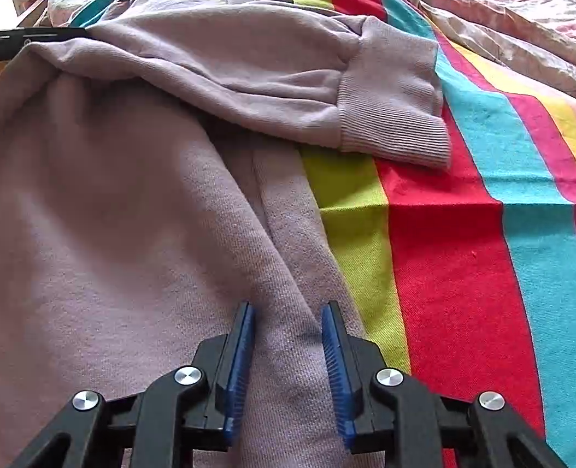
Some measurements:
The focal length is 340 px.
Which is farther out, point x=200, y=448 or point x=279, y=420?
Point x=279, y=420.
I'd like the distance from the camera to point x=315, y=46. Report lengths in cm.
18 centimeters.
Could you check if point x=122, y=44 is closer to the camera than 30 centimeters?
Yes.
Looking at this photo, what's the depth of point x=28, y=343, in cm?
10 centimeters.
